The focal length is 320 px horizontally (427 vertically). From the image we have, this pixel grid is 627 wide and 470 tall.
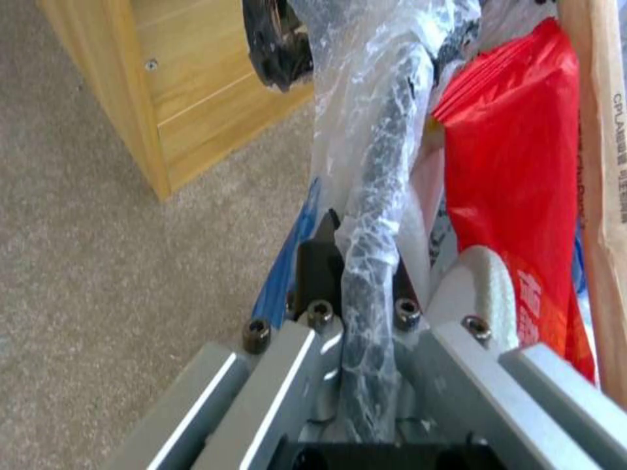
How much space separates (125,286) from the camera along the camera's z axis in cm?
35.1

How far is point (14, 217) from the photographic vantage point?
357 millimetres

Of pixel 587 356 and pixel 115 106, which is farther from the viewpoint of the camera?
pixel 115 106

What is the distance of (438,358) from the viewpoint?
0.085 meters

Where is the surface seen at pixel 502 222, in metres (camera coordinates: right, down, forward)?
(0.100, -0.006, 0.167)

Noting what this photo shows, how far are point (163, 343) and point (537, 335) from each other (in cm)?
32.7

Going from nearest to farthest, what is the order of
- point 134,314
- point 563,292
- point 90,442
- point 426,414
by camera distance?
point 426,414, point 563,292, point 90,442, point 134,314

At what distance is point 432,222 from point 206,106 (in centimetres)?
28.7

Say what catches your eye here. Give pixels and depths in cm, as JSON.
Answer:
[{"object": "red wrapper", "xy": [516, 164], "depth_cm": 15.2}]

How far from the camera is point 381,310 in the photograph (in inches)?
3.94

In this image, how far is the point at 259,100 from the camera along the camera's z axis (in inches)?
17.03

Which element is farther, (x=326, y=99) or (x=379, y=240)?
(x=326, y=99)

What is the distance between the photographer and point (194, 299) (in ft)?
1.186

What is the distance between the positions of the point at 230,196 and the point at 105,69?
0.170 meters

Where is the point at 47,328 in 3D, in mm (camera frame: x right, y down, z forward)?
(-269, 69, 319)

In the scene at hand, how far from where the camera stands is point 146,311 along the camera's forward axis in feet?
1.134

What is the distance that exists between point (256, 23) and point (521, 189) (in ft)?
0.593

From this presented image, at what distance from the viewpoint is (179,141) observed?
36.8 centimetres
